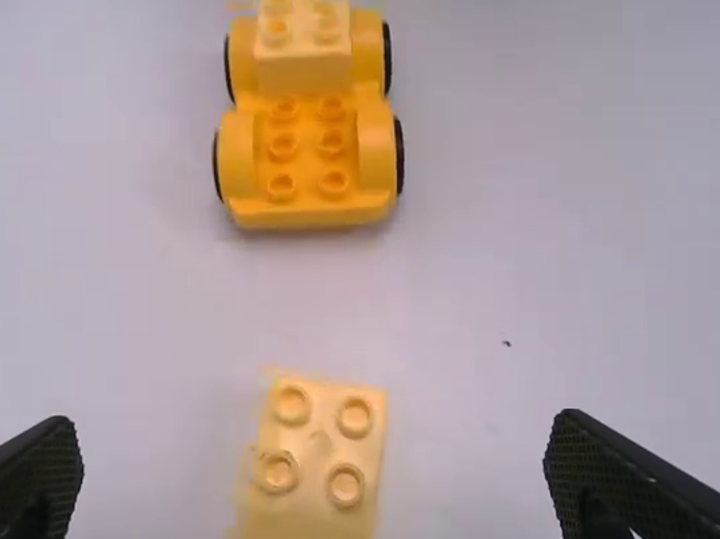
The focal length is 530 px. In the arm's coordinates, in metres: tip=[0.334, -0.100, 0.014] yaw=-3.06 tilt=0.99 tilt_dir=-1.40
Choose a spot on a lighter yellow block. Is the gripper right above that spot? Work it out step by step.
Lighter yellow block: pixel (304, 45)
Where the gripper would land: (334, 469)
Error right in the picture: about -0.004 m
Error up in the picture: about 0.126 m
Picture right, in the arm's axes = (cos(yaw), sin(yaw)) = (cos(-3.06), sin(-3.06)) = (-0.997, -0.082)
Picture up, in the arm's axes = (-sin(yaw), cos(yaw)) = (0.082, -0.997)
Move = error right * picture right + error up * picture up = -0.004 * (-0.997, -0.082) + 0.126 * (0.082, -0.997) = (0.014, -0.125) m
Goal = tip + move = (0.334, -0.100) + (0.014, -0.125) = (0.348, -0.225) m
Length of the move = sqrt(0.014^2 + (-0.125)^2) = 0.126 m
Lined up (within 0.02 m)? 0.126 >= 0.02, so no
